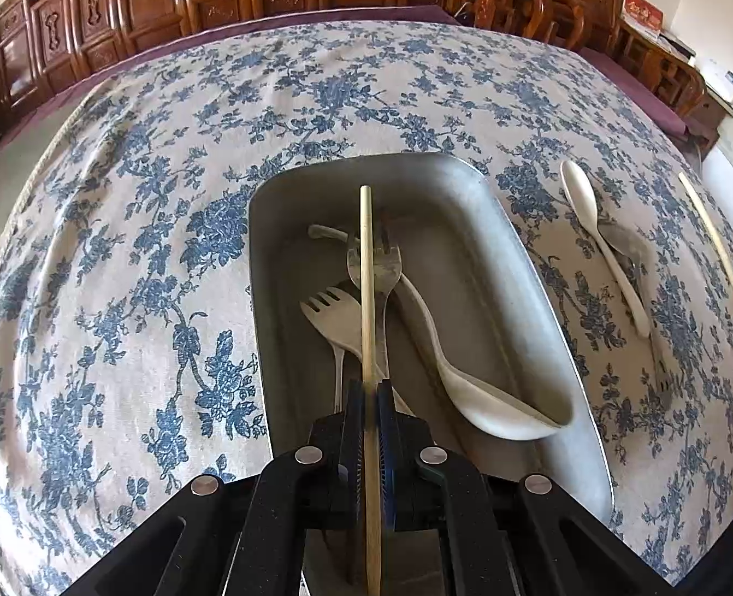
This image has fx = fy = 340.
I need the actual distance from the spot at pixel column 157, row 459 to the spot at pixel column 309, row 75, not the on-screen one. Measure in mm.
384

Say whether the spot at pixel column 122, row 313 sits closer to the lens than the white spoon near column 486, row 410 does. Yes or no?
no

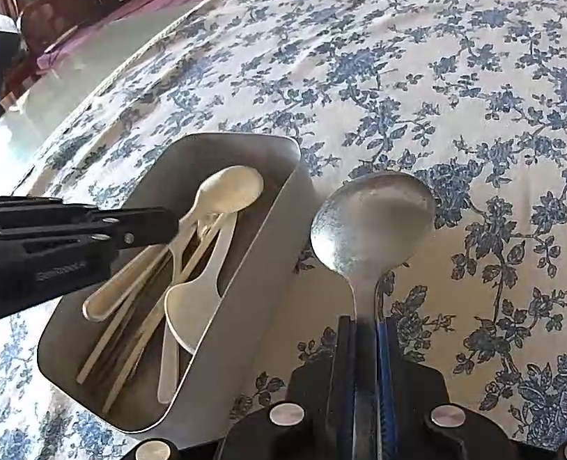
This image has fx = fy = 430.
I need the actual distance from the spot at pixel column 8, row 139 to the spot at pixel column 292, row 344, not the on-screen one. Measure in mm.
705

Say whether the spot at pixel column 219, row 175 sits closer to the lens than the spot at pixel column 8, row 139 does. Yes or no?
yes

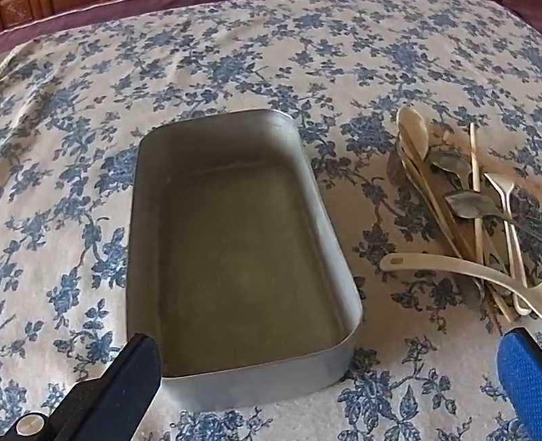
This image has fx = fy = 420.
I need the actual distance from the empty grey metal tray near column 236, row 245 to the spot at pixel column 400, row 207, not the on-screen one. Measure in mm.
131

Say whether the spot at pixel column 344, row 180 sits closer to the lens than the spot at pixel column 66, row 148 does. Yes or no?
yes

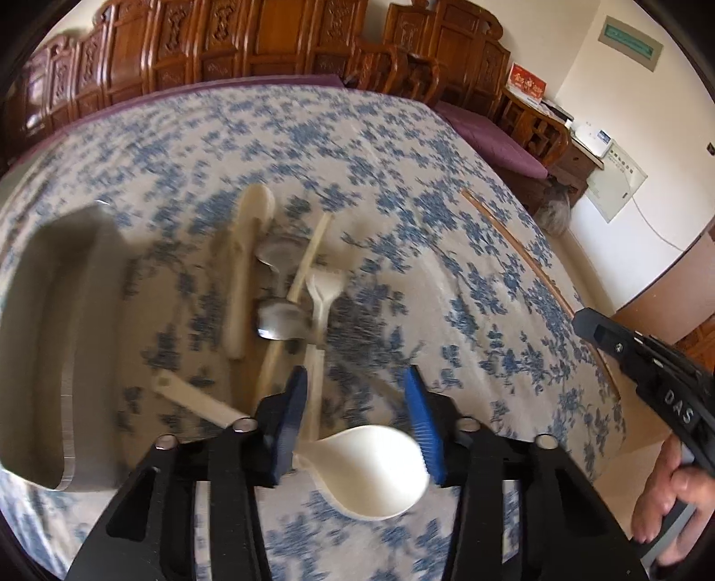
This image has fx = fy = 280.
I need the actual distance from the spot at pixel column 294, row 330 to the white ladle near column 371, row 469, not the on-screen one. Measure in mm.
98

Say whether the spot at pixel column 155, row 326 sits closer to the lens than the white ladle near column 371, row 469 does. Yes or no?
no

